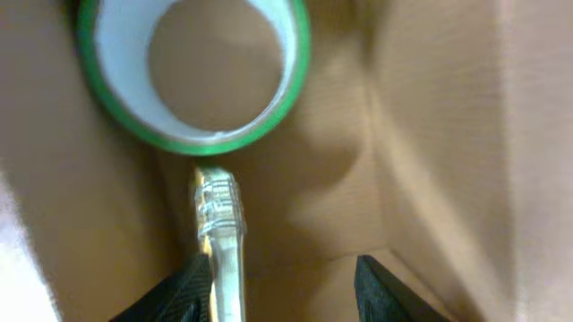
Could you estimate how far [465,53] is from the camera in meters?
0.09

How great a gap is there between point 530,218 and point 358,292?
0.184ft

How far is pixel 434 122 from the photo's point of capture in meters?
0.12

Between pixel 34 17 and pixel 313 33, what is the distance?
127mm

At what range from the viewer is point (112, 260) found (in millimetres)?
107

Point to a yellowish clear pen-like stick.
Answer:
(222,246)

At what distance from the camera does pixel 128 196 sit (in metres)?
0.13

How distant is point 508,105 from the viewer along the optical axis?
3.17 inches

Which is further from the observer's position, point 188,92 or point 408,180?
point 188,92

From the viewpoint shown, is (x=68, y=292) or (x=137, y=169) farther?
(x=137, y=169)

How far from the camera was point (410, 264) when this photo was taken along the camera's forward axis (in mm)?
168

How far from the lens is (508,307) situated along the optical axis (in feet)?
0.32

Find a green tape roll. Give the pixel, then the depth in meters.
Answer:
(193, 72), 0.167 meters

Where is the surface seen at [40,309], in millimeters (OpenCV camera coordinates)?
(-65, 40, 77)

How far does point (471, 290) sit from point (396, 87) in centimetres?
9.3

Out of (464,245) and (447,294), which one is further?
(447,294)

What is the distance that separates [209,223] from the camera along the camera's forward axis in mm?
100

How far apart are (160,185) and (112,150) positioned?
0.05 m

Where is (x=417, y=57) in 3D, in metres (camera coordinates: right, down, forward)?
(0.054, -0.042, 0.117)
